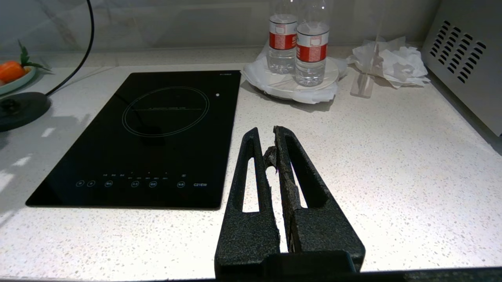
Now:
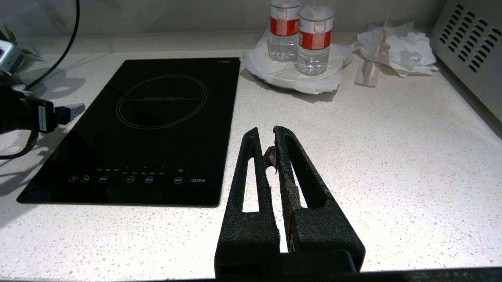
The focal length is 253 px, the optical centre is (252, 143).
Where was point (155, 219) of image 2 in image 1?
[158, 221]
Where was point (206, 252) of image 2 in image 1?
[207, 253]
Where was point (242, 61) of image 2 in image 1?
[243, 73]
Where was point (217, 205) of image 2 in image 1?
[218, 208]
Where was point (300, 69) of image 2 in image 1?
[298, 80]
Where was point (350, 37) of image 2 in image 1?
[345, 51]
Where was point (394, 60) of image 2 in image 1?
[387, 72]
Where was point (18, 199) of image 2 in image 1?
[26, 203]
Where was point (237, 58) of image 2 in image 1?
[238, 71]
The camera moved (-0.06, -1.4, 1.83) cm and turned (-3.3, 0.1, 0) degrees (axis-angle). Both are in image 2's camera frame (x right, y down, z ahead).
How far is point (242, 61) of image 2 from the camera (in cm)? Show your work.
In image 1: (243, 73)
Lens distortion: small
Without the rotation = (243, 73) rotated by (3.3, -0.1, 0) degrees = (242, 57)
Parallax in y = 57 - 61 = -4 px, too small to triangulate
Depth by eye ~ 58.1 cm
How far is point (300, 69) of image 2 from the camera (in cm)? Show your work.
In image 1: (298, 80)
Lens distortion: small
Without the rotation = (298, 80) rotated by (3.3, -0.1, 0) degrees = (298, 64)
Parallax in y = 64 - 69 = -5 px, too small to triangulate
Depth by eye ~ 54.3 cm
